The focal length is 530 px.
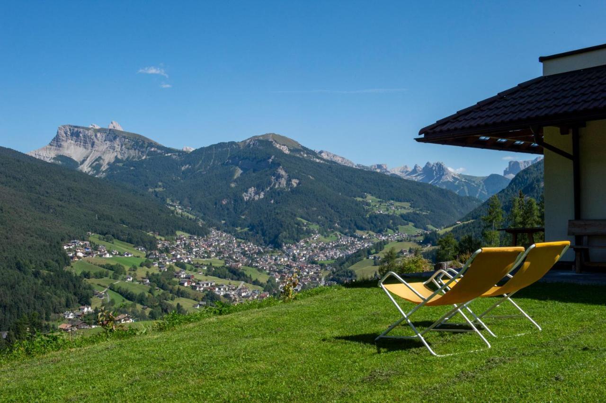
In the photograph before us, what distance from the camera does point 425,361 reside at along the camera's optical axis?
441cm

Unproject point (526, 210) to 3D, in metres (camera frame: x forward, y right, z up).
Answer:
(31.39, 13.33, -0.55)

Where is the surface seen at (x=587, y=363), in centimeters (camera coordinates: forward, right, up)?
(391, 212, -120)

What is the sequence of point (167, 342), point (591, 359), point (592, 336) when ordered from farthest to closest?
point (167, 342), point (592, 336), point (591, 359)

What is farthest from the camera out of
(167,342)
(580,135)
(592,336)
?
(580,135)

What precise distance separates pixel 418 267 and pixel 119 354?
10.3 meters

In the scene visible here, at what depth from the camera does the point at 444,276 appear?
8.19 m

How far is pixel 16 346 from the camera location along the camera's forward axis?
21.8ft

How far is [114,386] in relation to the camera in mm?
4332

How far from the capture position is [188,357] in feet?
16.9

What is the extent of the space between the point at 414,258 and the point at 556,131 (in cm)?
594

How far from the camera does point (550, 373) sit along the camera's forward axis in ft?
12.2

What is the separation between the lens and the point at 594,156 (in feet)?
34.1

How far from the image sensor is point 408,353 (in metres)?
4.69

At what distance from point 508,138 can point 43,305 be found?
225 ft

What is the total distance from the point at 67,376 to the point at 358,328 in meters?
3.04

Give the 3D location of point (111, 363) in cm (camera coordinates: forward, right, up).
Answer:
(517, -188, -160)

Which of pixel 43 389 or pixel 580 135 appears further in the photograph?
pixel 580 135

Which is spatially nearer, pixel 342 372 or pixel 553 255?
pixel 342 372

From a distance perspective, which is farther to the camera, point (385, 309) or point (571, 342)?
point (385, 309)

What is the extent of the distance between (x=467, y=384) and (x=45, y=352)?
5.22m

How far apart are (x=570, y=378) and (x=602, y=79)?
834 centimetres

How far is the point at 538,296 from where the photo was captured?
25.2 ft
